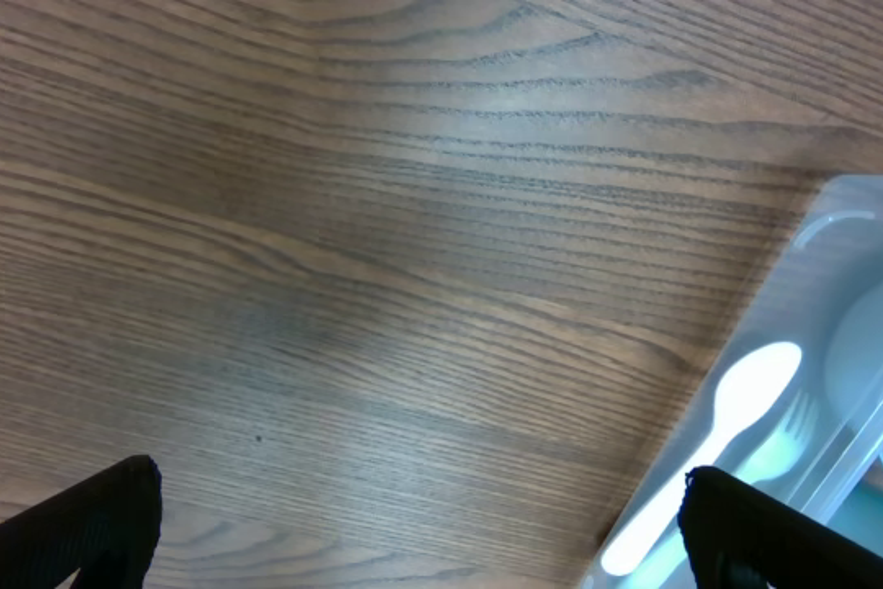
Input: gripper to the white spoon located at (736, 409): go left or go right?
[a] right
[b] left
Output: [a]
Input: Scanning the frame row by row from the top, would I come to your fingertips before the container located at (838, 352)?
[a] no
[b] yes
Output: [a]
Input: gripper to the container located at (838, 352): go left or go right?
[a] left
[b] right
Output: [b]
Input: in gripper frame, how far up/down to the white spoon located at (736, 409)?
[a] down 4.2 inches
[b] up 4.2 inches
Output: [a]
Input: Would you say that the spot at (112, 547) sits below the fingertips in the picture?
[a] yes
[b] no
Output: [a]
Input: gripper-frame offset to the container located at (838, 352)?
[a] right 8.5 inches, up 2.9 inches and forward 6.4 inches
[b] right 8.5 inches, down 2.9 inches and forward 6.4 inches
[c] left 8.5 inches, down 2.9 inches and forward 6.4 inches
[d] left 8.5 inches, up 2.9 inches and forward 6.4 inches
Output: [b]
